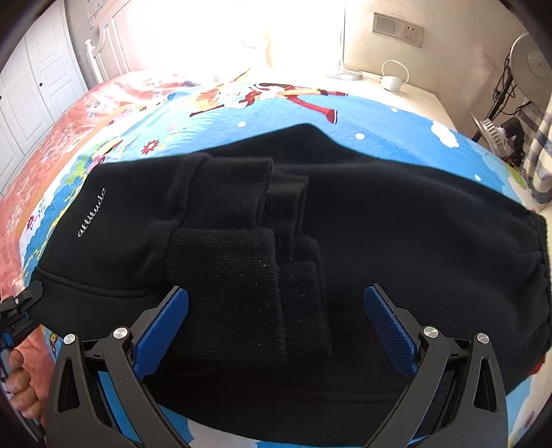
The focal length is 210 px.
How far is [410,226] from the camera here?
0.491 feet

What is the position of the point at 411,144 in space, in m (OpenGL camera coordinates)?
(0.197, 0.124, -0.250)

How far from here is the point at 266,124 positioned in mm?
281

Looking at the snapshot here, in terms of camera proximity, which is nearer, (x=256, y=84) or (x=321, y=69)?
(x=256, y=84)

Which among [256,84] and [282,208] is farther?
[256,84]

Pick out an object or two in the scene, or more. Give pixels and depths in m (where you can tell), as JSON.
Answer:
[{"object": "headboard", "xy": [103, 45]}, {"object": "cartoon bed sheet", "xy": [375, 137], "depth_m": 0.255}, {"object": "black pants", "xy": [362, 220], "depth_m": 0.157}, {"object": "wall outlet", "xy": [396, 27]}, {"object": "fan", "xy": [531, 65]}, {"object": "pink blanket", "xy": [69, 120]}]

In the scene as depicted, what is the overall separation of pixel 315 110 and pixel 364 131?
90mm

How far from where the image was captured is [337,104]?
1.023ft

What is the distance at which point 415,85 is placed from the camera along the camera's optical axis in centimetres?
50.5

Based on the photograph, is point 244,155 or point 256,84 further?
point 256,84

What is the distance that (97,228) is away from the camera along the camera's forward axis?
0.499 ft

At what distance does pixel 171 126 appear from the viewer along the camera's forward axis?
1.043 ft

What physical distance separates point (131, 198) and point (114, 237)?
0.042m

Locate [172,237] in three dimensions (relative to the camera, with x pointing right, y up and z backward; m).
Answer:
(-0.067, -0.006, -0.125)

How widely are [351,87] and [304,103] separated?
0.252 metres

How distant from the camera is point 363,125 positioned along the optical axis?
27.3 cm

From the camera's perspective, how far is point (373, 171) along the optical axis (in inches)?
6.39
